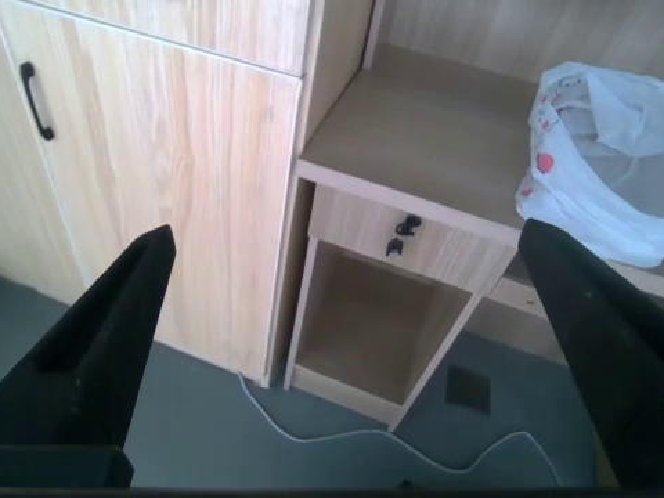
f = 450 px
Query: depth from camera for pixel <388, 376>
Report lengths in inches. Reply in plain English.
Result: Pixel <388, 376> has a depth from the camera of 39.0 inches.
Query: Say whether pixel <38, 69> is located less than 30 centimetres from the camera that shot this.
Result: Nope
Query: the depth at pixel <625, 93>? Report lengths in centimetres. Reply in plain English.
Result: In this image, the depth of pixel <625, 93> is roughly 66.9 centimetres.
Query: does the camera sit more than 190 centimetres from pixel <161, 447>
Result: Nope
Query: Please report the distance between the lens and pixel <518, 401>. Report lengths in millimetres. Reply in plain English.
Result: The range from the camera to pixel <518, 401> is 1118 millimetres.
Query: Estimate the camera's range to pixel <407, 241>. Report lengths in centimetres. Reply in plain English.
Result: In camera coordinates, pixel <407, 241> has a depth of 63.6 centimetres.
